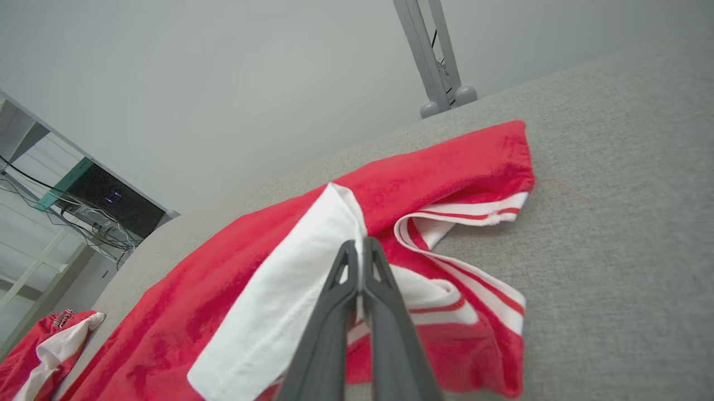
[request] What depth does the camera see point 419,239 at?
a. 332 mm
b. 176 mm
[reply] b. 176 mm
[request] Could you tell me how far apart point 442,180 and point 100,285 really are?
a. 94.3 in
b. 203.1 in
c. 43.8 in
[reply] a. 94.3 in
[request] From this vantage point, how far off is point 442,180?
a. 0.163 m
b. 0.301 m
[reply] a. 0.163 m
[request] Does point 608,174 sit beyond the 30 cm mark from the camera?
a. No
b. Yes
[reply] a. No
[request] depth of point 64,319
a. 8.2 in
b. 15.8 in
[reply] b. 15.8 in
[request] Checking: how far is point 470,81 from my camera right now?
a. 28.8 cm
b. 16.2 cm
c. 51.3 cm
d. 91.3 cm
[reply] c. 51.3 cm
